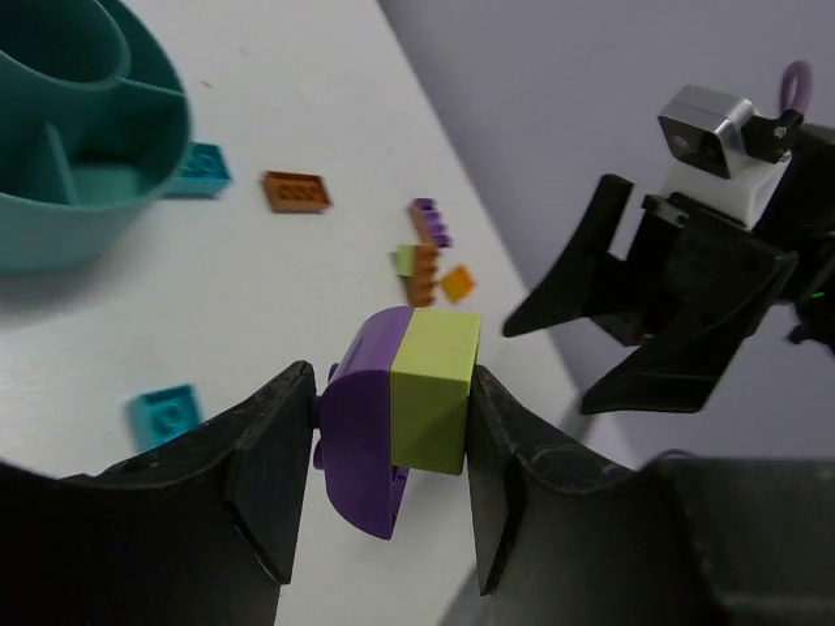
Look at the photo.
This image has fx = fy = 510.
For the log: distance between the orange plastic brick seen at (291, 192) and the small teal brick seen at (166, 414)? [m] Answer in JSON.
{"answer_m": 0.227}
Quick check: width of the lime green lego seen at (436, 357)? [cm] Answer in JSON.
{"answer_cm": 1.9}
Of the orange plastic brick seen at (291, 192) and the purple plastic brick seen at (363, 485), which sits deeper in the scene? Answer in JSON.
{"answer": "orange plastic brick"}
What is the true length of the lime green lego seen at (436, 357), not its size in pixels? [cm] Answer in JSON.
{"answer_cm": 4.3}
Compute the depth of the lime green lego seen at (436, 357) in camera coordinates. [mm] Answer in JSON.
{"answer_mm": 126}
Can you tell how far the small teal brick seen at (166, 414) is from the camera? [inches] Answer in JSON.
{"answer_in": 11.5}
